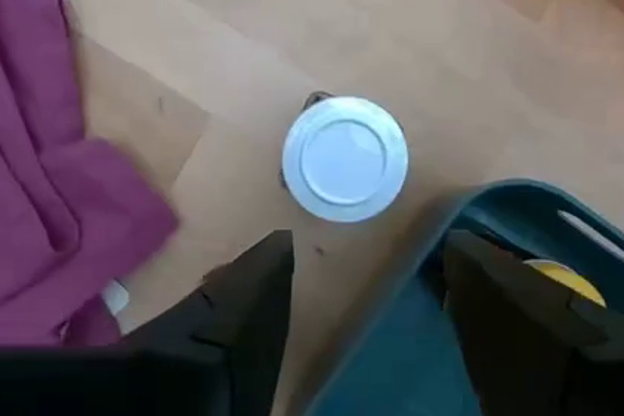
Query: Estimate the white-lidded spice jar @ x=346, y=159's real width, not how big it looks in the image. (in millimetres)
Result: 45 millimetres
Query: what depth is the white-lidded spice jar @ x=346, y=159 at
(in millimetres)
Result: 168 millimetres
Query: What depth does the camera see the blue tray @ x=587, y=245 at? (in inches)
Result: 10.1 inches
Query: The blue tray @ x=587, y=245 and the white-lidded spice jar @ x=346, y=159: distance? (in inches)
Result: 6.6 inches
